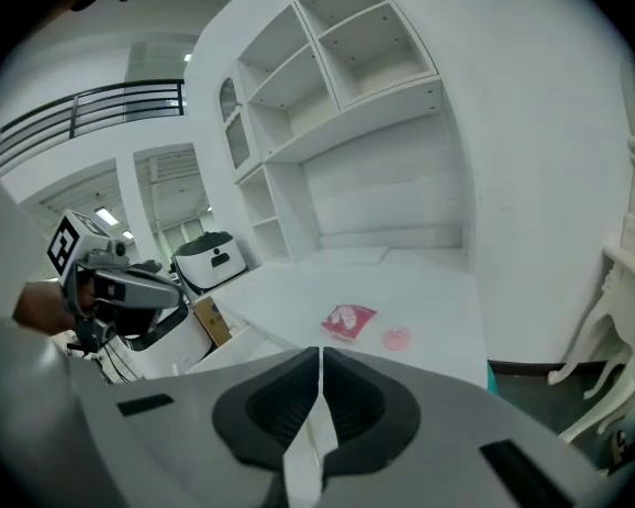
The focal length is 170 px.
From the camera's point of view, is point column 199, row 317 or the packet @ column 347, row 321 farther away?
point column 199, row 317

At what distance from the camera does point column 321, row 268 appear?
roughly 68.2 cm

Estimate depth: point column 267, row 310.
roughly 47.1 cm

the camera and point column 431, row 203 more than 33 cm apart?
yep

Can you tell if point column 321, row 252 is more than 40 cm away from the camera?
yep

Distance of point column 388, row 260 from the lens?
roughly 59.8 cm

